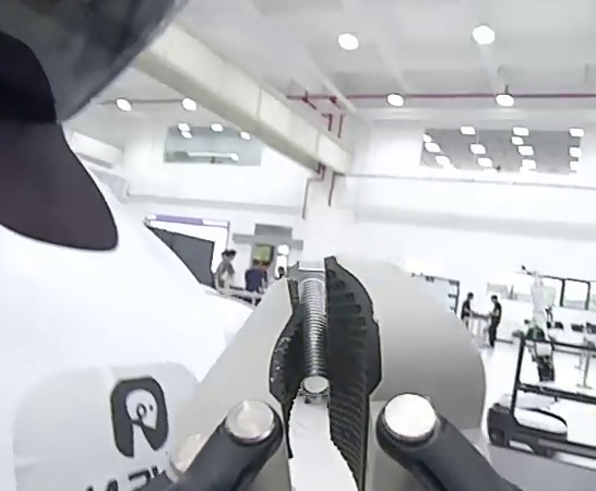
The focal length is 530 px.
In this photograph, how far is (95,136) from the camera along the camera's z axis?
6955 mm

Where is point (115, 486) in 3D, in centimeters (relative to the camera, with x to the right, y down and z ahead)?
(-6.9, 8.8, 19.3)

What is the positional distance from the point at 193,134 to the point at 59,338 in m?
7.249

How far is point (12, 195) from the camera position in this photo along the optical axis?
0.767ft

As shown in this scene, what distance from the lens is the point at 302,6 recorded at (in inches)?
245.56

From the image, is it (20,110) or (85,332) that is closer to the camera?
(85,332)

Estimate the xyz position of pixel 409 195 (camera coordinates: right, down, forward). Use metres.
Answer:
(1.495, -0.696, 7.440)

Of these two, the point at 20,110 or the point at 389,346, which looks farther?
the point at 20,110

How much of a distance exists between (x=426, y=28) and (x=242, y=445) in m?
6.745

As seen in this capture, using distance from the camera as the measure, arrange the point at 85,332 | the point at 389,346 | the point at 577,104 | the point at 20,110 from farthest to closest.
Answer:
the point at 577,104
the point at 20,110
the point at 85,332
the point at 389,346

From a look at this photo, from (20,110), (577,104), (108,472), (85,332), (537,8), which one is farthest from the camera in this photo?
(577,104)

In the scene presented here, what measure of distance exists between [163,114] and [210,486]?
24.676 ft

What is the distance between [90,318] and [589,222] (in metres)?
7.355

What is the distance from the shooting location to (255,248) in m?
6.676

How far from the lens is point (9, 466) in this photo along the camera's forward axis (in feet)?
0.566

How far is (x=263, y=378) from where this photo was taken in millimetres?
98

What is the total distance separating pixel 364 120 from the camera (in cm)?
801.7

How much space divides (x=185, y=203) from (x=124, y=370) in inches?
272.71

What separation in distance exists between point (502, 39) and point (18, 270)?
22.203 ft

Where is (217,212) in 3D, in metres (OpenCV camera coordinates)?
(-1.098, -0.408, 7.020)

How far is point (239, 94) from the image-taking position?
692.5 centimetres

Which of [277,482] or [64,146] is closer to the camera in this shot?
[277,482]

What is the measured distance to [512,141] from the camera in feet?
23.422
